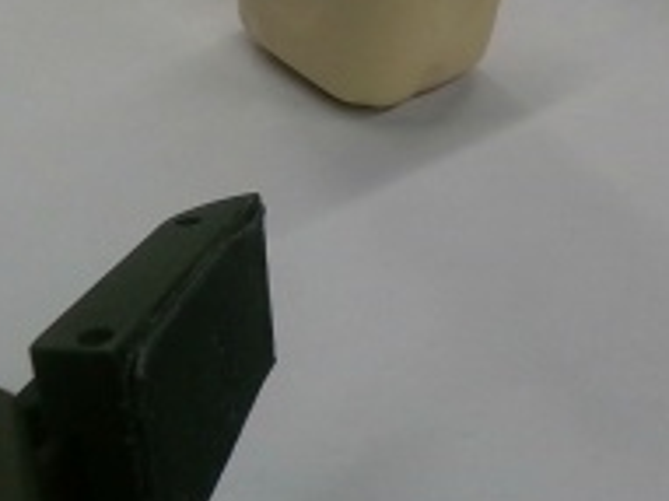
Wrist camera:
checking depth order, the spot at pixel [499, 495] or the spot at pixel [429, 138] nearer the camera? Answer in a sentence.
Between the spot at pixel [499, 495] and the spot at pixel [429, 138], the one that comes first in depth is the spot at pixel [499, 495].
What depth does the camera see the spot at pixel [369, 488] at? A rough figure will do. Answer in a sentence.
Along the camera's viewing axis, the spot at pixel [369, 488] is 7 in out.
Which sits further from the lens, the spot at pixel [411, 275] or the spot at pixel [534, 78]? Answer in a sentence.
Seen from the camera, of the spot at pixel [534, 78] and the spot at pixel [411, 275] the further one is the spot at pixel [534, 78].
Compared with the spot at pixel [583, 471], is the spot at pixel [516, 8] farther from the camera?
yes
